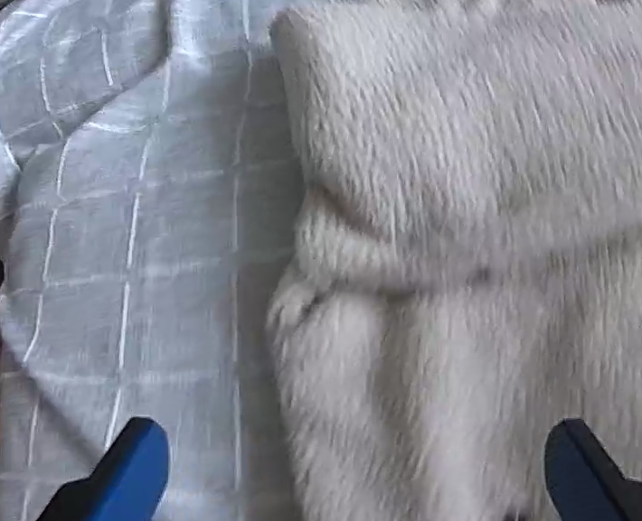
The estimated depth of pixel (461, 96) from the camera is 11.4 in.
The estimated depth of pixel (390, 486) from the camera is 8.7 in.
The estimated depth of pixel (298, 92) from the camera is 12.6 in.
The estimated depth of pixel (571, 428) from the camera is 3.8 in.
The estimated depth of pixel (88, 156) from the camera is 15.4 in.
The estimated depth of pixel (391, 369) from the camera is 9.8 in.
